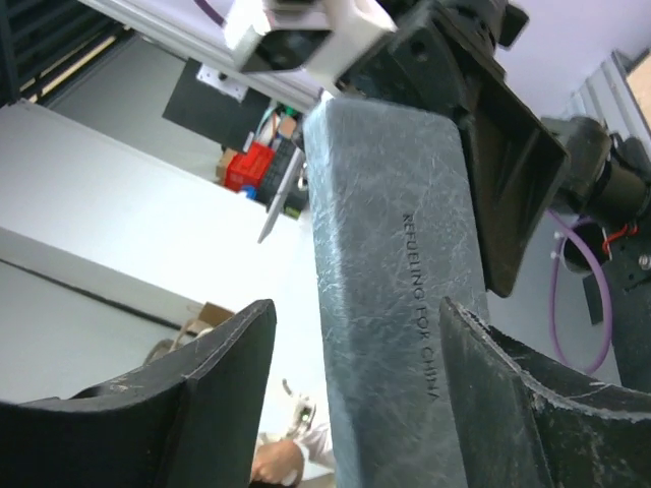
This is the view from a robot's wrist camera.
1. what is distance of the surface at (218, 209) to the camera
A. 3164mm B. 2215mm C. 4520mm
A
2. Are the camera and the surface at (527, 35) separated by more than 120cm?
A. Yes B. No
B
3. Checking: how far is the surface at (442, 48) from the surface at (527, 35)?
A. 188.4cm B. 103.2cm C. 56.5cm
C
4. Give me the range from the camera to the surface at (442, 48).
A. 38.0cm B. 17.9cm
B
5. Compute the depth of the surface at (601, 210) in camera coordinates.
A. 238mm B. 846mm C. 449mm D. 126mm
C
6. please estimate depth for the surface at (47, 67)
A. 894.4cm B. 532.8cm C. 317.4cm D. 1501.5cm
C
